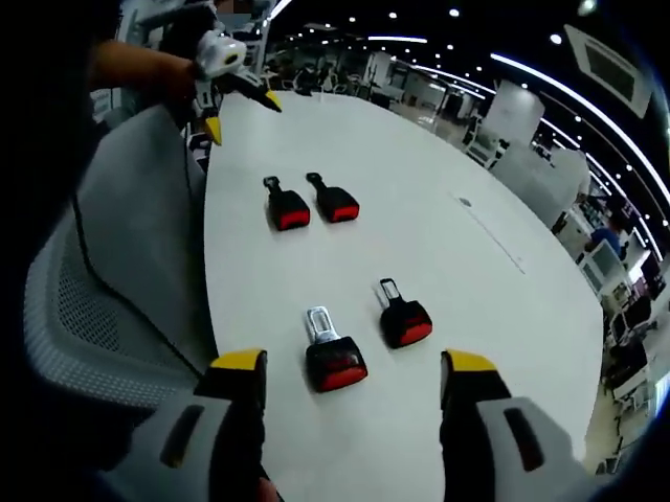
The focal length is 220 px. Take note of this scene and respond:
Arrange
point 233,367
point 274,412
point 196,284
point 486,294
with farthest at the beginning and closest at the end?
point 486,294
point 196,284
point 274,412
point 233,367

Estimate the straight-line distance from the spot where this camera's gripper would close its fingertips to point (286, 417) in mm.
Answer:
107

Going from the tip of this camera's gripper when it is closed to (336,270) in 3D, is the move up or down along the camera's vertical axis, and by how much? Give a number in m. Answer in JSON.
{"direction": "up", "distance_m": 0.043}

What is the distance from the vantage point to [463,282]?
326 millimetres

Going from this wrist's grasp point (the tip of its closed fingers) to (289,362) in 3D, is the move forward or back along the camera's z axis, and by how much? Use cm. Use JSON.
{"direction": "forward", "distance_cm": 7.1}

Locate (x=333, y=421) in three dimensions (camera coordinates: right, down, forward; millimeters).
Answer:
(-8, 155, 165)

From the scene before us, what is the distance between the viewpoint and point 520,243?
0.496 meters

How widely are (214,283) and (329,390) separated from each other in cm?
17.6

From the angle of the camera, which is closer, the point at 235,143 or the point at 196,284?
the point at 196,284

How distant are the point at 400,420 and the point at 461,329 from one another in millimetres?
153

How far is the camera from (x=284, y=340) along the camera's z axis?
0.690 ft

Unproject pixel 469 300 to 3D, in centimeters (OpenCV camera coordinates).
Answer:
(20.0, 7.0, 30.3)

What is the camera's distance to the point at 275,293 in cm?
24.4

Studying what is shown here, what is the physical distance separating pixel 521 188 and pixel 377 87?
16.636 ft

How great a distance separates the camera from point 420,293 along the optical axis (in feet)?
0.957

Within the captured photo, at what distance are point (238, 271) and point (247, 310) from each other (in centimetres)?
5.5

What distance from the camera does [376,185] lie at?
46.4 centimetres

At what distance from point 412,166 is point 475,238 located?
0.308m

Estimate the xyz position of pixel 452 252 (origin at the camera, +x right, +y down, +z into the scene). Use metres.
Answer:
(0.203, -0.006, 0.372)

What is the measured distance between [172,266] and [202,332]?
8.3 centimetres

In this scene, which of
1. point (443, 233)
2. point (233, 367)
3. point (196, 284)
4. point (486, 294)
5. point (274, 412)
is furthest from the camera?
point (443, 233)

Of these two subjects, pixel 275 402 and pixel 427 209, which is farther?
pixel 427 209

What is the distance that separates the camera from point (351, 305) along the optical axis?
10.09 inches

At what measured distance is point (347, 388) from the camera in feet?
0.626

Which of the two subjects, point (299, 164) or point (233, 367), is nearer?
point (233, 367)

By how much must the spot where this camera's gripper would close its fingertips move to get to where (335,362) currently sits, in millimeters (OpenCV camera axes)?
(-10, 33, 57)

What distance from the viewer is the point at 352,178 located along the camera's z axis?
1.518 ft
